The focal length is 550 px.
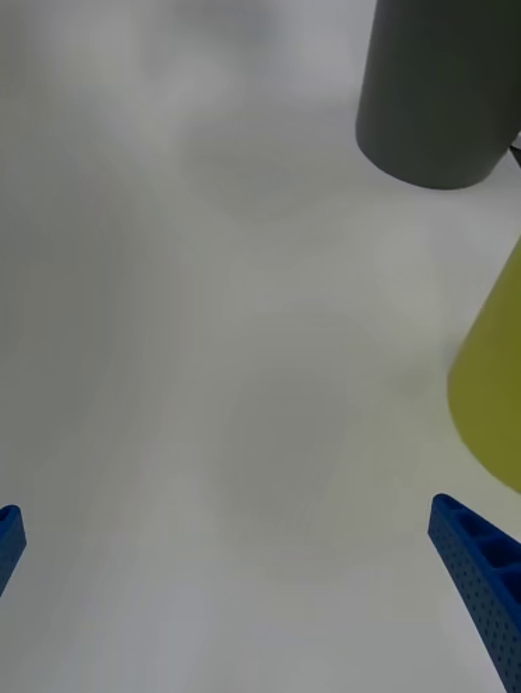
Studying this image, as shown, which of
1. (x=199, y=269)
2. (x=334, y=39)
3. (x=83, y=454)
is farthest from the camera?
(x=334, y=39)

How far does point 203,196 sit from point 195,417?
0.240 m

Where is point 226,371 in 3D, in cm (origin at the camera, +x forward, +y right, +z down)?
(43.4, -2.7, 2.0)

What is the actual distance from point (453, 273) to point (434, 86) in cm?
16.7

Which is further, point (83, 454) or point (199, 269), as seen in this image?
point (199, 269)

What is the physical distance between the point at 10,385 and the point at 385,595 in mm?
300

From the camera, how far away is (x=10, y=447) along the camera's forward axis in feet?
1.215

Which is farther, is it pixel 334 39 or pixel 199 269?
pixel 334 39

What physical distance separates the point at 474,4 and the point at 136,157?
32.3 cm

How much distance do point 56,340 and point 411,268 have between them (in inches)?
12.65

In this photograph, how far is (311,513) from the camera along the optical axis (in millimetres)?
380

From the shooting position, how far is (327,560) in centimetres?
36.4

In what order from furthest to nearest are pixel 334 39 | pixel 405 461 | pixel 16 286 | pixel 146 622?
pixel 334 39, pixel 16 286, pixel 405 461, pixel 146 622

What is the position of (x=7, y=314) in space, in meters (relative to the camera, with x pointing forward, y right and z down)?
(0.431, -0.203, -0.026)

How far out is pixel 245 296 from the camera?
1.572ft

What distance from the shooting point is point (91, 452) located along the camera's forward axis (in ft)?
1.242

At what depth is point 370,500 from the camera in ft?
1.282

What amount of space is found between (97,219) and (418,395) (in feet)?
1.056

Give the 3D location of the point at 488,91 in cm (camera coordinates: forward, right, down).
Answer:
(48.6, 19.6, -22.0)

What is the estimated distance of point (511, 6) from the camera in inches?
16.59

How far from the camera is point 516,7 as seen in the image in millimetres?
422

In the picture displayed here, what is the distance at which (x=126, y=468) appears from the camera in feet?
1.238
